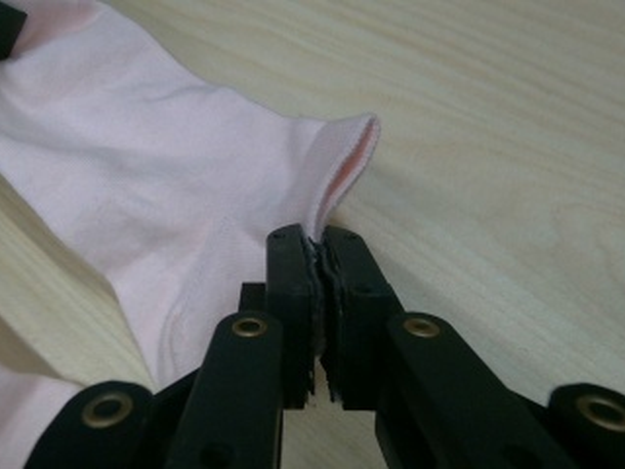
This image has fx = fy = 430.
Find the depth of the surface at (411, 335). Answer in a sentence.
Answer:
Its depth is about 2.8 inches.
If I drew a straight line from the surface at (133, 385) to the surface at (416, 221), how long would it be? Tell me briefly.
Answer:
Around 4.2 inches, point to point.
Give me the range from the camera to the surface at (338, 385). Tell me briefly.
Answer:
Around 3.1 inches.
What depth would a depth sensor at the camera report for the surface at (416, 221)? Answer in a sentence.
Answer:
I'd say 5.7 inches.
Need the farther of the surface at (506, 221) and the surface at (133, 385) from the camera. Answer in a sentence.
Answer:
The surface at (506, 221) is further.
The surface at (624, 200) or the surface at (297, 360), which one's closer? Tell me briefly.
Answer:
Closer: the surface at (297, 360)
